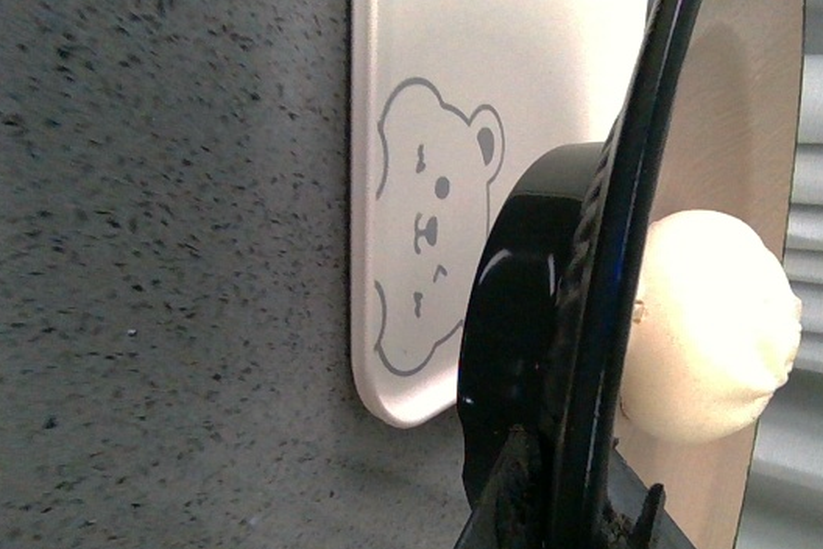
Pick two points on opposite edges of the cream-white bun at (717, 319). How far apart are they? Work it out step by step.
True size ≈ 5.1 cm
Endpoints: (696, 442), (735, 219)
Size in the image = √((735 − 696)² + (442 − 219)²) = 226 px
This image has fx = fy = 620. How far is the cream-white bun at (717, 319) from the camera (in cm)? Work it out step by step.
Depth = focal length × true size ÷ size in the image = 620 × 5.1 ÷ 226 = 14.0 cm
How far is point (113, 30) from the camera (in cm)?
13.2
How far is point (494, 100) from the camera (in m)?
0.273
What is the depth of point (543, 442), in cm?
8.7
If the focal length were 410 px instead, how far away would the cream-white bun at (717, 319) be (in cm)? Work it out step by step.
Depth = focal length × true size ÷ size in the image = 410 × 5.1 ÷ 226 = 9.3 cm
